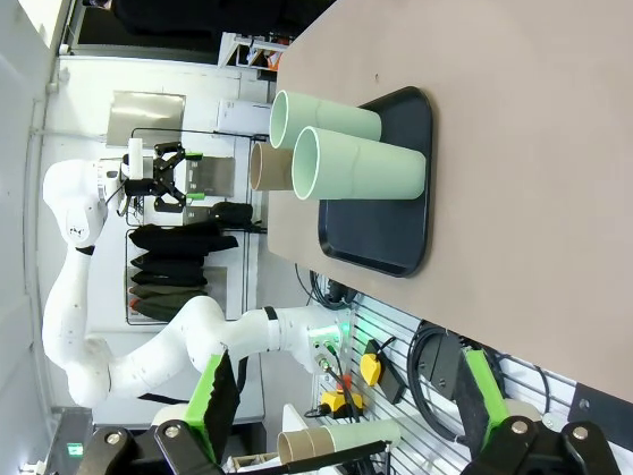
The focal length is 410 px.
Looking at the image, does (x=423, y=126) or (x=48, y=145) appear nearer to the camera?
(x=423, y=126)

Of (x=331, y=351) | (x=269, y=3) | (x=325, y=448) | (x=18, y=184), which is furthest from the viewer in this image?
(x=18, y=184)

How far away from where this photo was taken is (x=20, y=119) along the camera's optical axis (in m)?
2.88

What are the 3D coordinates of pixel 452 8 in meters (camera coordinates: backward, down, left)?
(-0.461, -0.302, -0.174)

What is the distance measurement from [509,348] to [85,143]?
14.242 feet

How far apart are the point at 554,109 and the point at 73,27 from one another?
185.79 inches

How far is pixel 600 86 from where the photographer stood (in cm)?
28.0

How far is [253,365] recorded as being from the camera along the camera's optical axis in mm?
4518

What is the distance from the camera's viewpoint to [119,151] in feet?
12.58

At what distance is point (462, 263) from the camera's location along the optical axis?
45.3 centimetres

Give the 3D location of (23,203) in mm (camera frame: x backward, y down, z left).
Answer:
(-3169, -333, 2762)

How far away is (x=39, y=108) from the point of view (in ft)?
10.73

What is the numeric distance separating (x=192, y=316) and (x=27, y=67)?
3.38 metres

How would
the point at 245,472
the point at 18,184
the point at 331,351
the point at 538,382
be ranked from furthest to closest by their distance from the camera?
the point at 18,184
the point at 331,351
the point at 245,472
the point at 538,382

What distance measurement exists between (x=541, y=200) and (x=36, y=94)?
4.27 m

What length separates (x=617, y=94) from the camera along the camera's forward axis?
26.5cm

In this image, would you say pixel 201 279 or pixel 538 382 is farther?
pixel 201 279

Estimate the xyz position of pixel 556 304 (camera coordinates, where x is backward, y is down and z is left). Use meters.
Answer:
(-0.327, 0.060, -0.218)

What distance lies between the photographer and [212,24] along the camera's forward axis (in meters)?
2.18

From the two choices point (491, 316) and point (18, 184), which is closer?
point (491, 316)

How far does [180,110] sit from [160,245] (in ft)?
4.64

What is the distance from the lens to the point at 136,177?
74.1 cm

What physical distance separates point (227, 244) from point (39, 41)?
2812mm
